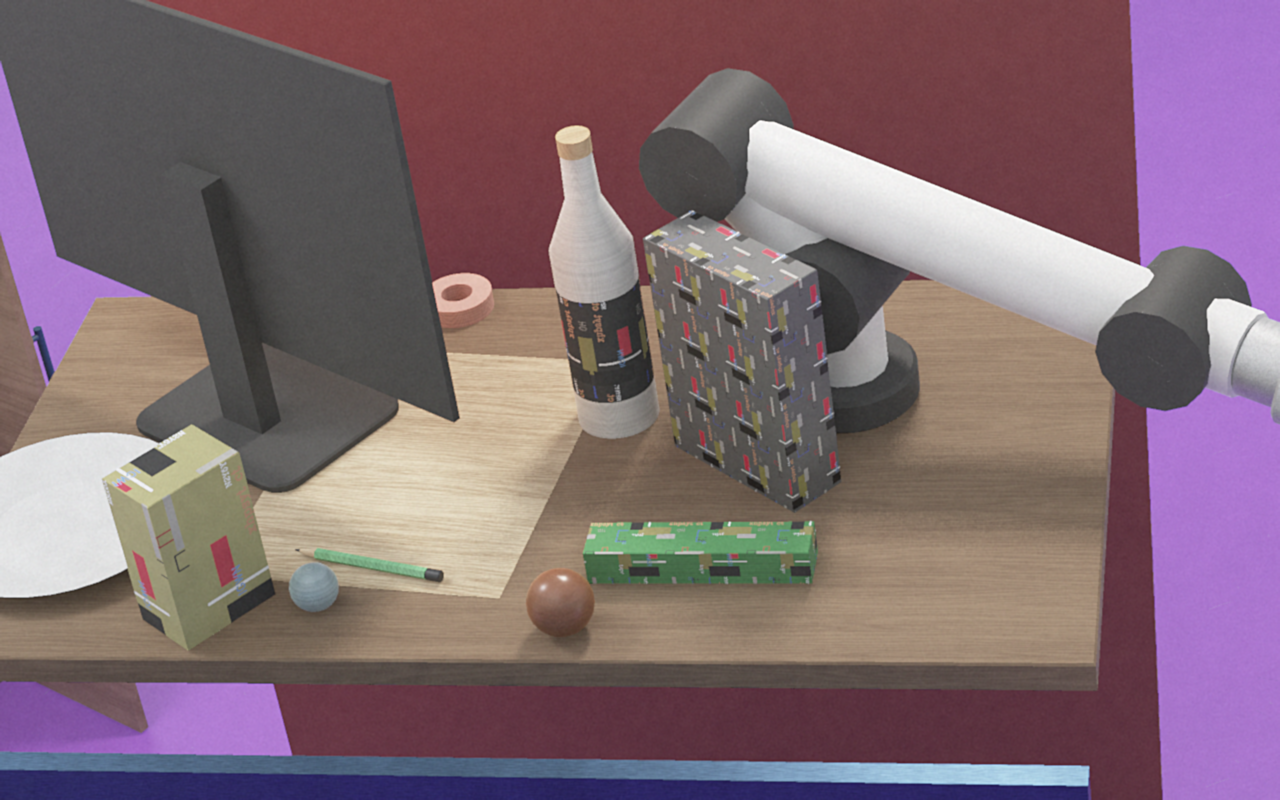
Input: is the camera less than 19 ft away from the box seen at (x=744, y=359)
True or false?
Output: true
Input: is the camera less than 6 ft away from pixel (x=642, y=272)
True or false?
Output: false
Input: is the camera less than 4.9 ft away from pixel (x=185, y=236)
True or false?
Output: false
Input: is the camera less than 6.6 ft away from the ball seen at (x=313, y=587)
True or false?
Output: false
